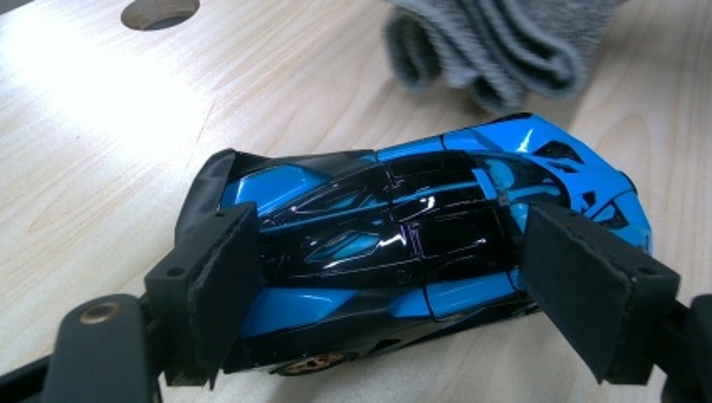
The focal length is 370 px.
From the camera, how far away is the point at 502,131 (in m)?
0.131

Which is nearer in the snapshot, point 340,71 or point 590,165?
point 590,165

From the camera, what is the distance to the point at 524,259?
89mm

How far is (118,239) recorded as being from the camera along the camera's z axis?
0.140 meters

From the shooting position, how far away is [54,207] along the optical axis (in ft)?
0.488

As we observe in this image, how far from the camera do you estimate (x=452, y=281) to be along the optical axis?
0.326 ft

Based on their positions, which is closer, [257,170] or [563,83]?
[257,170]

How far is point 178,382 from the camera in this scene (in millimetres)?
63

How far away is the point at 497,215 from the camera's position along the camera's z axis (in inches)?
3.74

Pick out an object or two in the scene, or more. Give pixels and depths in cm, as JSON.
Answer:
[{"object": "cloth", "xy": [496, 42], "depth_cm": 15.0}, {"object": "car", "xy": [378, 227], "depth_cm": 9.1}]

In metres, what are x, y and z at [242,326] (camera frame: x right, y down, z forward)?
(-0.026, 0.028, 0.083)

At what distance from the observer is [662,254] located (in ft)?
0.431

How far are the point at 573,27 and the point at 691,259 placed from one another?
10.2 cm

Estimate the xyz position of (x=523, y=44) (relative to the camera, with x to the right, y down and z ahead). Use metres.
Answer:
(0.067, -0.064, 0.146)

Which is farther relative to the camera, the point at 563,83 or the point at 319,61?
the point at 319,61

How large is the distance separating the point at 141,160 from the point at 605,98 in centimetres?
22.2

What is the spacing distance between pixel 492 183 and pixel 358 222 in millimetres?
40

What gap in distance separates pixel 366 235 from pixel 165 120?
138 mm
